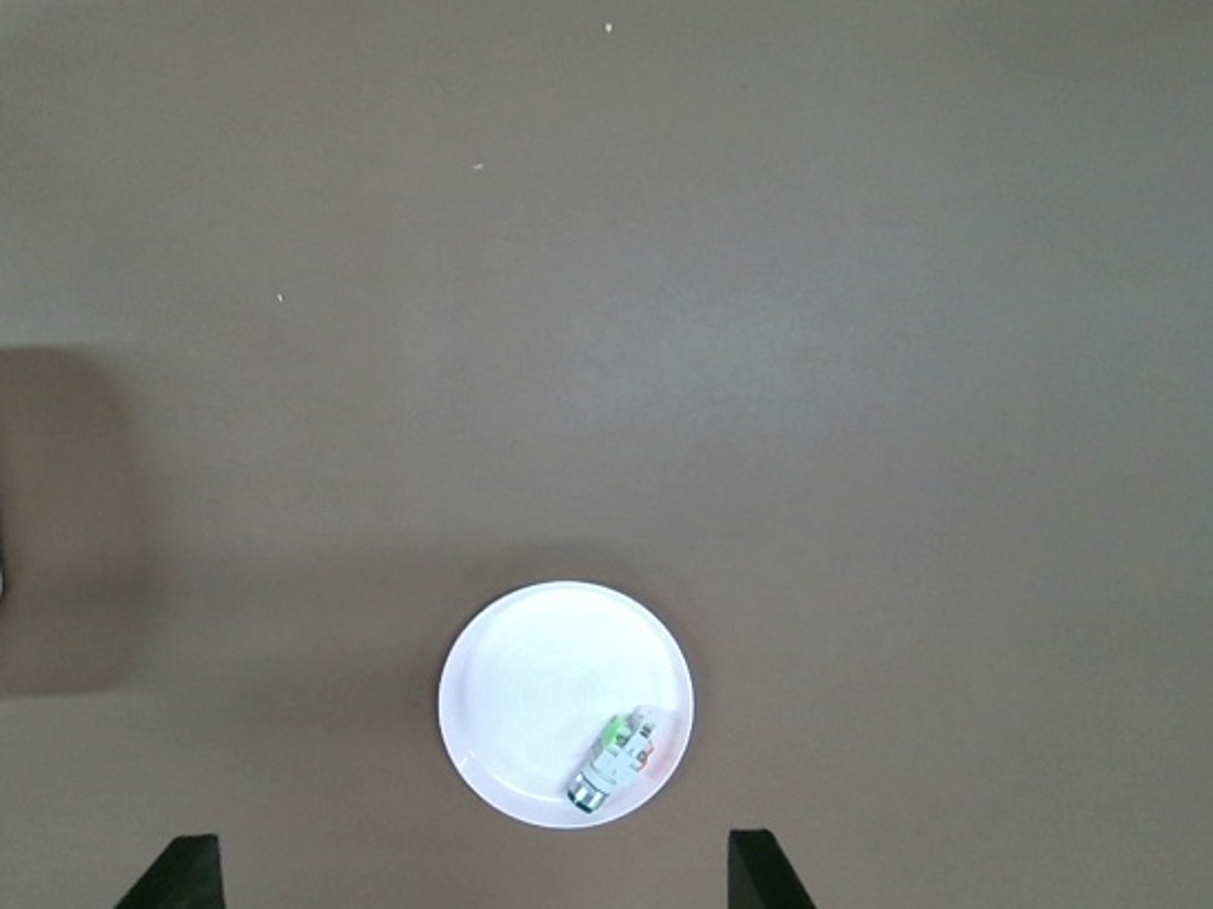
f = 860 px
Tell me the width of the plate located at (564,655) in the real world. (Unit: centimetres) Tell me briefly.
Side to side, the width of the plate located at (564,655) is about 18.3 cm.
